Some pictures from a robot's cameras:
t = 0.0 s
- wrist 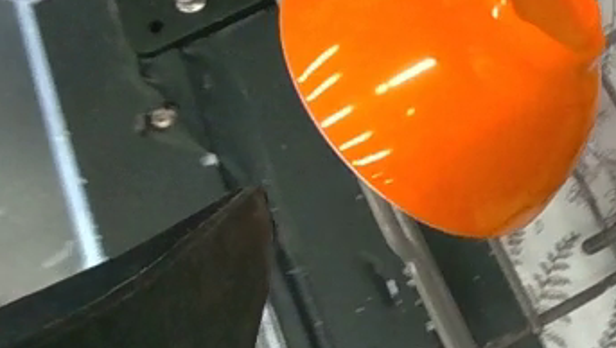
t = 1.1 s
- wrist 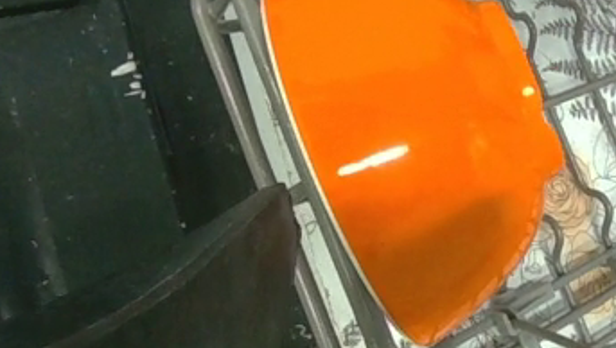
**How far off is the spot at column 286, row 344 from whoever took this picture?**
27.9 cm

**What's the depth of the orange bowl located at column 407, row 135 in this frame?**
17.9 cm

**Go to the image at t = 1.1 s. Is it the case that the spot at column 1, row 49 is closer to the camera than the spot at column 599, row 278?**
yes

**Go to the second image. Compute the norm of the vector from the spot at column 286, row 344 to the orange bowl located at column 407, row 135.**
12.3 cm

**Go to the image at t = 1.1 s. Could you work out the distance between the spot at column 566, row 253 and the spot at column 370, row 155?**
17.3 cm

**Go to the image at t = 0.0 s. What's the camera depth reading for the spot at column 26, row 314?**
9.6 cm

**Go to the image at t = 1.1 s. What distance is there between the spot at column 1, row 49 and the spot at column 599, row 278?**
24.1 cm

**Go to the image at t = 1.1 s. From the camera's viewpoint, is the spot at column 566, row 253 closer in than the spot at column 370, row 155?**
no

